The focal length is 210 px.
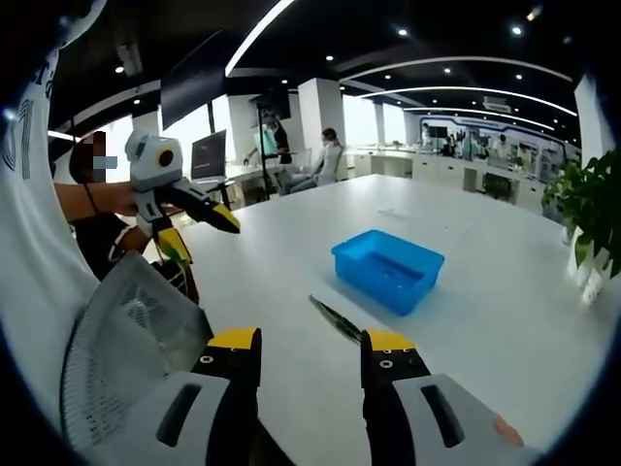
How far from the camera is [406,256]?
35.6 centimetres

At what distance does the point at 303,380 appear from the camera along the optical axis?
0.191 m

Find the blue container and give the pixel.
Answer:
[387, 267]

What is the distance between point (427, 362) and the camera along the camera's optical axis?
0.603 ft

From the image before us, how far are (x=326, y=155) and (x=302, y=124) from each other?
2577mm

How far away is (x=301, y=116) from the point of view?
162.59 inches

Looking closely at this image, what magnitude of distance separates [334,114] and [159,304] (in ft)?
15.365

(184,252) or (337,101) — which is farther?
(337,101)

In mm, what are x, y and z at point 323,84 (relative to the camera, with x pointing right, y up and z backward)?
(241, 3258, -3482)

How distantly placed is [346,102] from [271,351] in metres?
5.558

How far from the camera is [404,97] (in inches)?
178.13

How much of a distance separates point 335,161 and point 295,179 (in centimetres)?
61.4

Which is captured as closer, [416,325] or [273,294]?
[416,325]

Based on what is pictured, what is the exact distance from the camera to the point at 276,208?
30.81 inches

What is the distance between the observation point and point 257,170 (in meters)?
2.171

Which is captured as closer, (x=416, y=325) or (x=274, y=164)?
(x=416, y=325)

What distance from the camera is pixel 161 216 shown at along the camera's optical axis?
20.0cm

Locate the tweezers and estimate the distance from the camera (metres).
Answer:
(337, 317), 0.276 metres

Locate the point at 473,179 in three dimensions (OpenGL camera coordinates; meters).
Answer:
(2.245, 0.819, -2.111)
